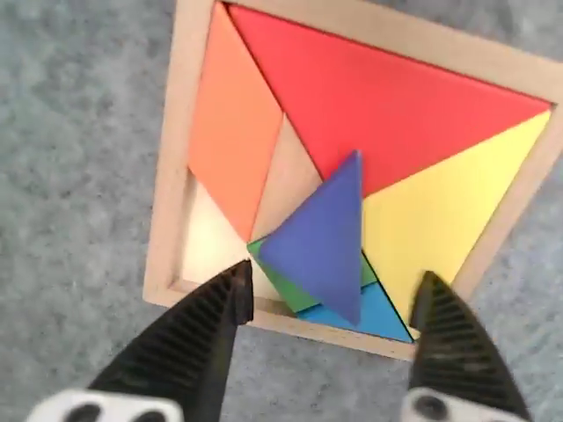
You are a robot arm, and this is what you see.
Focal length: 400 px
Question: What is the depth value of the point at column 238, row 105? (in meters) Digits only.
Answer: 0.128

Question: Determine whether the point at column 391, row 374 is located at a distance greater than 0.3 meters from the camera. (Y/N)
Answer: N

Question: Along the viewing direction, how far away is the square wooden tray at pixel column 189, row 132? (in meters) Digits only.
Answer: 0.132

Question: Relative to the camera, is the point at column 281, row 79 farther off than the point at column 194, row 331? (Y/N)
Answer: Y

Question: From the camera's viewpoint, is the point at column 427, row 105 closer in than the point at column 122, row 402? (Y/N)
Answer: N

